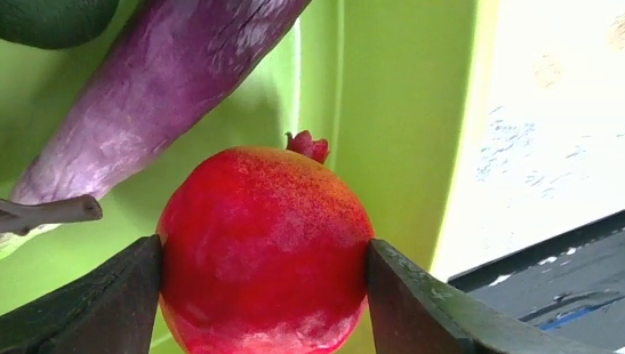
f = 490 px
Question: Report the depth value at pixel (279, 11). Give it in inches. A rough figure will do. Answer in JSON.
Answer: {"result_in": 6}

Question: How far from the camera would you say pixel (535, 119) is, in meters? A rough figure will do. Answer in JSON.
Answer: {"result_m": 0.27}

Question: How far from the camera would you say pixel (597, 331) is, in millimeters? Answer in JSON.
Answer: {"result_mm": 368}

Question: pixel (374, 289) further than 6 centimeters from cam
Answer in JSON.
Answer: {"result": true}

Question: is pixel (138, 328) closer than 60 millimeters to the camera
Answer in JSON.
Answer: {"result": false}

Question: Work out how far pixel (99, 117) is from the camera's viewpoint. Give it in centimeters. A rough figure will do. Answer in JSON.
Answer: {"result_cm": 15}

